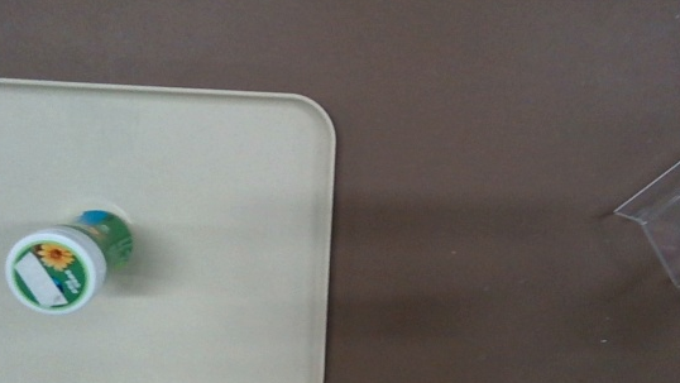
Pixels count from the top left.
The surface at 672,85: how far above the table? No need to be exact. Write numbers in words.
Zero inches
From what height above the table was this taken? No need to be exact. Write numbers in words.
Fifteen inches
